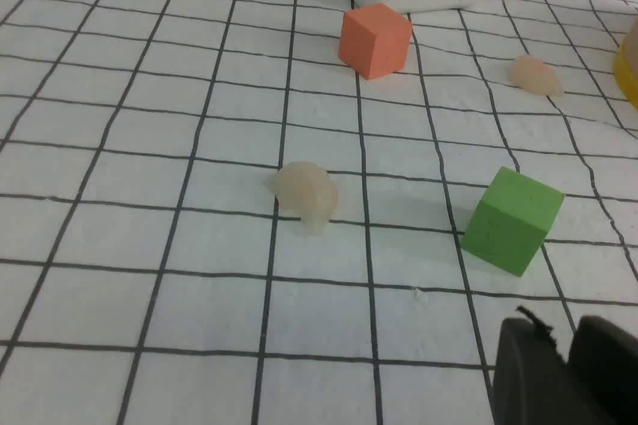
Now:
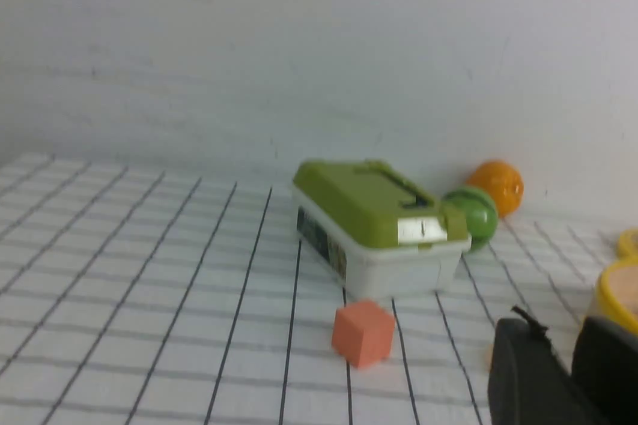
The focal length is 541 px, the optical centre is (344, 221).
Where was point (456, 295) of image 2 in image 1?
[481, 12]
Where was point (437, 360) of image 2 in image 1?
[457, 74]
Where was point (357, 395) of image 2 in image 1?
[367, 102]
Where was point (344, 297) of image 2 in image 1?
[352, 8]
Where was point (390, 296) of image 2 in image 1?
[405, 10]
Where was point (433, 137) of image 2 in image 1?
out of view
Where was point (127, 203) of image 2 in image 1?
out of view
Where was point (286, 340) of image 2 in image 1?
[287, 49]
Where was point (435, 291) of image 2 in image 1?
[457, 8]
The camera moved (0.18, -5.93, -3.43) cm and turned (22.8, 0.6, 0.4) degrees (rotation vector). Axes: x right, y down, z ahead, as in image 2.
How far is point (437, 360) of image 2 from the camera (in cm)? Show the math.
In image 1: (457, 74)
Lens distortion: small
With the camera's turn undone = (457, 74) rotated by (-22.8, -0.6, -0.4) degrees = (448, 293)
Parallax in y = 293 − 360 = -67 px
Pixels from centre = 293 − 221 = 72 px
Depth = (focal length × move down − pixels from centre × move ahead) ÷ parallax = (541 × (-5.93) − 72 × (-3.43)) ÷ (-67) = (-3208.13 − (-246.96)) ÷ (-67) = -2961.17 ÷ (-67) = 44.2 cm
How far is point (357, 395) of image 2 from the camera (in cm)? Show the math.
In image 1: (367, 102)
Lens distortion: small
With the camera's turn undone = (367, 102) rotated by (-22.8, -0.6, -0.4) degrees = (361, 320)
Parallax in y = 320 − 395 = -75 px
Pixels from centre = 320 − 221 = 99 px
Depth = (focal length × move down − pixels from centre × move ahead) ÷ parallax = (541 × (-5.93) − 99 × (-3.43)) ÷ (-75) = (-3208.13 − (-339.57)) ÷ (-75) = -2868.56 ÷ (-75) = 38.2 cm
